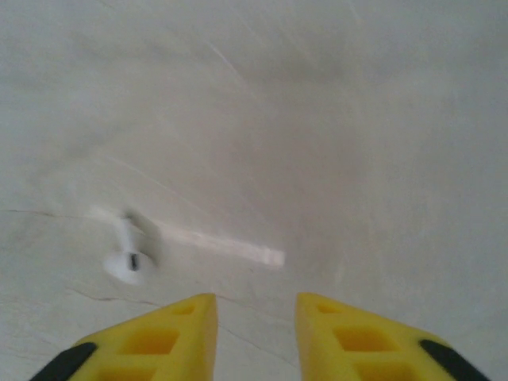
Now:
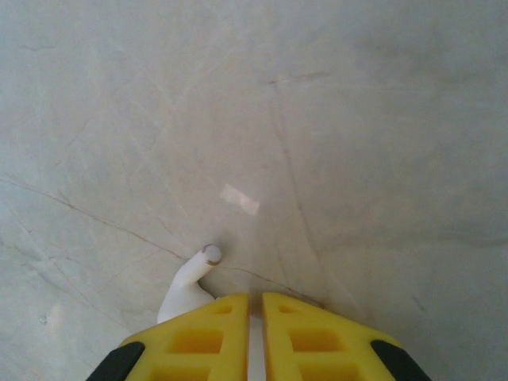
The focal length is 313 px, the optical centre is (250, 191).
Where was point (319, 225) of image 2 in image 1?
[28, 170]
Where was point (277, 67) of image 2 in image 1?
out of view
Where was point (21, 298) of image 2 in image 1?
out of view
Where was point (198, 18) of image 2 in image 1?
out of view
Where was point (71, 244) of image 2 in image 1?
out of view
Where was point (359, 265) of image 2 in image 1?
[53, 185]
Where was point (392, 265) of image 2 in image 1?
[64, 179]
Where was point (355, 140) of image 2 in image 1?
[20, 122]
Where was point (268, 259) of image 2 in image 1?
[16, 199]
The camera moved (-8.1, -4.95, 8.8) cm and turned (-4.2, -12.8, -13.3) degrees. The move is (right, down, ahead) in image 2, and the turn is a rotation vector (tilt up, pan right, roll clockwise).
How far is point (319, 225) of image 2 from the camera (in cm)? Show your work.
In image 1: (28, 170)
Lens distortion: small
Corrected for the turn = (28, 170) rotated by (4.2, 12.8, 13.3) degrees = (129, 113)
Shift in x = 129 - 319 = -190 px
Pixels from centre = 129 - 250 = -121 px
Depth = (focal length * move right - pixels from centre * move ahead) / shift = (313 * (-8.1) - (-121) * 8.8) / (-190) = (-2535.3 - (-1064.8)) / (-190) = -1470.5 / (-190) = 7.7 cm
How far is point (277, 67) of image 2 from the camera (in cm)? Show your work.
In image 1: out of view, so can't triangulate
Estimated depth ~ 6.6 cm
